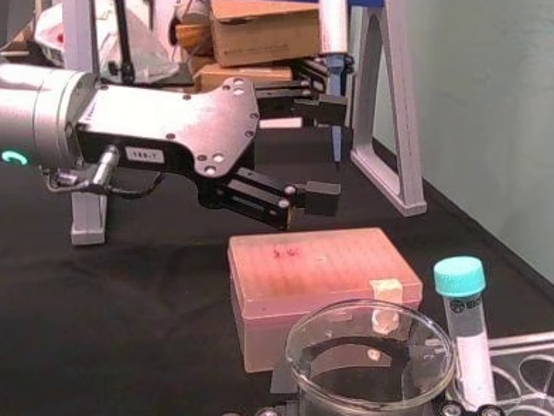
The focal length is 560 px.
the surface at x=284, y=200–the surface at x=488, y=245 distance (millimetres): 306
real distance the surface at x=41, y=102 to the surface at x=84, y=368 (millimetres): 163
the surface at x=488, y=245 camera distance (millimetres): 515
